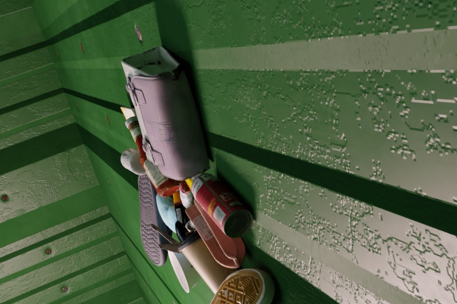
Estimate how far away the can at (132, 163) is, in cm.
143.0
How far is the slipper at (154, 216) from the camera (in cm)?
148.0
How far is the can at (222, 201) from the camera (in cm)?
92.9
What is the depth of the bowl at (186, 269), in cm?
136.7
